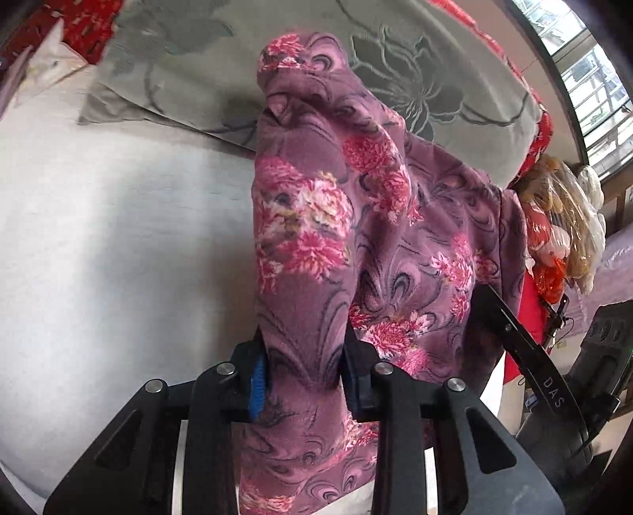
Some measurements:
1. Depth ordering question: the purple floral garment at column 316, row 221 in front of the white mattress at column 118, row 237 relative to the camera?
yes
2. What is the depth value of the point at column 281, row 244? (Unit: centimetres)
about 8.8cm
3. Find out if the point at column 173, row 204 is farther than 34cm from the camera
no
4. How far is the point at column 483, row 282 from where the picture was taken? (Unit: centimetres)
about 17.0cm
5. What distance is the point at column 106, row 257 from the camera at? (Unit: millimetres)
about 133mm
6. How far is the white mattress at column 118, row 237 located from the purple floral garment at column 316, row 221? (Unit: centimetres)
about 15.6cm
